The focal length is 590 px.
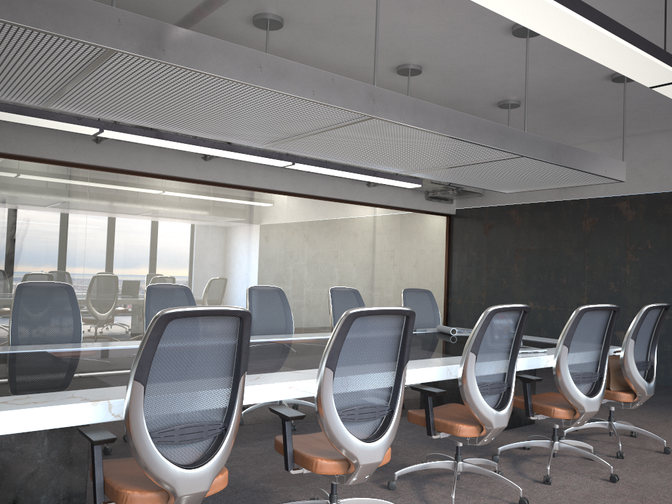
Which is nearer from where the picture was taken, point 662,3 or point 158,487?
point 158,487

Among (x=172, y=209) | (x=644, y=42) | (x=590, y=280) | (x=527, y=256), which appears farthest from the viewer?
(x=527, y=256)

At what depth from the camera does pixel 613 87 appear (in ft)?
20.3

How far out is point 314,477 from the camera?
12.4 ft

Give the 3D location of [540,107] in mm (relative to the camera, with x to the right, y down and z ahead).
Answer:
(2417, -1709, 7005)

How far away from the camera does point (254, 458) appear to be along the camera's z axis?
13.5ft

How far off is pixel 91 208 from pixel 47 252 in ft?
2.24

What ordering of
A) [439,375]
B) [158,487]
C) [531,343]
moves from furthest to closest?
1. [531,343]
2. [439,375]
3. [158,487]

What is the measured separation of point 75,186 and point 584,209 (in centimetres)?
691

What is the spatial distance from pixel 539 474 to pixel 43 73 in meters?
3.91

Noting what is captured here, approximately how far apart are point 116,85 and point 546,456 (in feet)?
12.7

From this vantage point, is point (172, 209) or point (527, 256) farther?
point (527, 256)

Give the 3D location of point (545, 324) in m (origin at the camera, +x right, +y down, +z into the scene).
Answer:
(3.22, 1.12, 9.13)

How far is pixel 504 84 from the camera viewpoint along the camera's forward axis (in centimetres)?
622

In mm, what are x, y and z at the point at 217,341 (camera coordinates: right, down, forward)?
(-470, 352, 2350)

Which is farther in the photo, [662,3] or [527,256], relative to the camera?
[527,256]

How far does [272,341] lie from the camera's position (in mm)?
4679

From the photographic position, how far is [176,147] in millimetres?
5683

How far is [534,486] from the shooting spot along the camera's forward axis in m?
3.76

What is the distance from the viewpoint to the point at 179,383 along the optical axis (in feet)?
7.58

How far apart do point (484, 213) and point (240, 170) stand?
14.5ft

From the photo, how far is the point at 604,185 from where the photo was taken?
8.50 metres

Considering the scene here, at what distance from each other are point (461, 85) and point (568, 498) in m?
4.26
